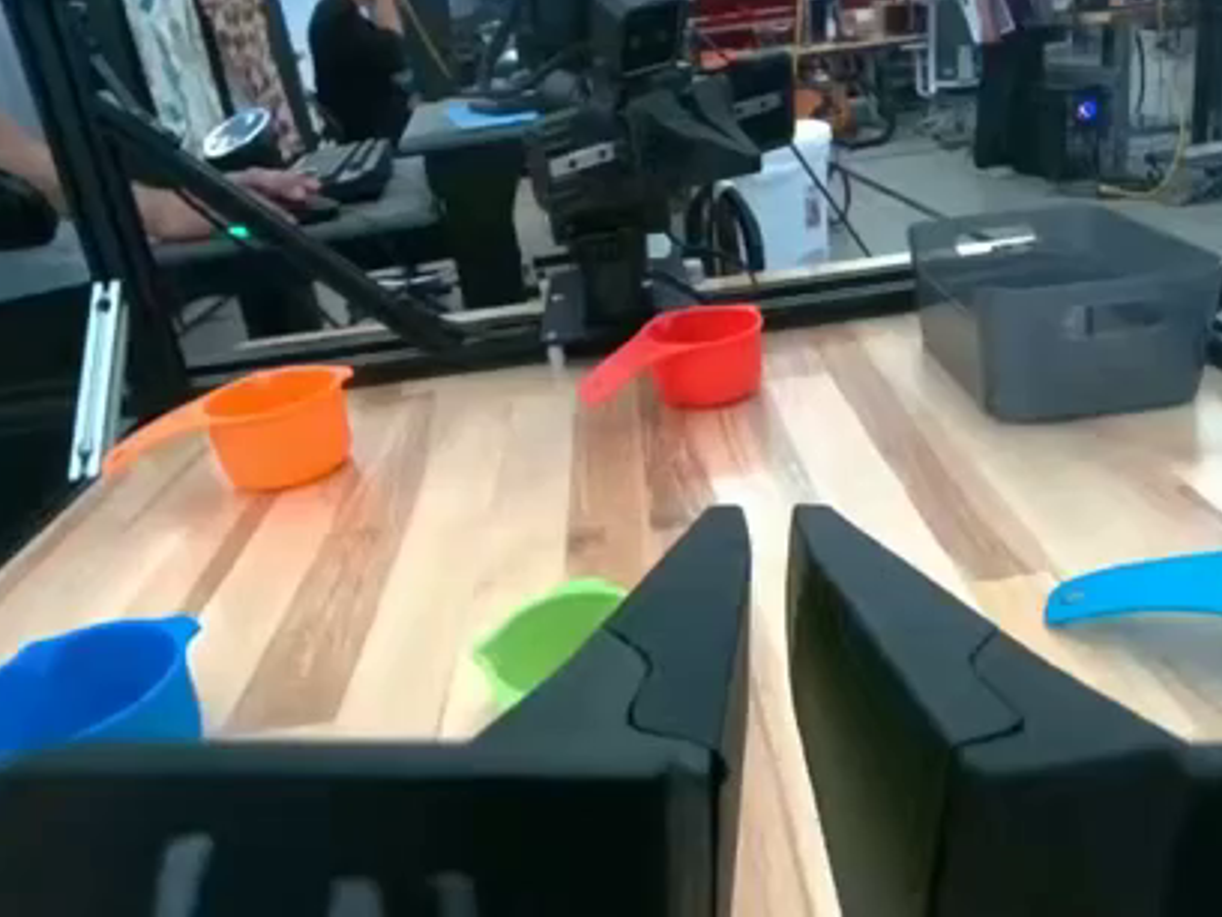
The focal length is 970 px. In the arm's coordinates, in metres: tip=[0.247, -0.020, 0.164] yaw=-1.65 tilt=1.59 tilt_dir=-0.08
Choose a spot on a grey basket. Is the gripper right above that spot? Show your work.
Grey basket: at (1067, 301)
Where the gripper would land: below the image
Error right in the image ≈ 0.183 m
Error up in the image ≈ 0.387 m
Image right, in the arm's axes = (cos(yaw), sin(yaw)) = (cos(-1.65), sin(-1.65)) = (-0.079, -0.997)
Image up, in the arm's axes = (-sin(yaw), cos(yaw)) = (0.997, -0.079)
Move = error right × image right + error up × image up = 0.183 × (-0.079, -0.997) + 0.387 × (0.997, -0.079) = (0.371, -0.213) m
Target = tip + move = (0.247, -0.020) + (0.371, -0.213) = (0.618, -0.233) m
Distance to move = √(0.371² + (-0.213)²) = 0.428 m
Lined up (within 0.02 m)? 0.428 ≥ 0.02, so no
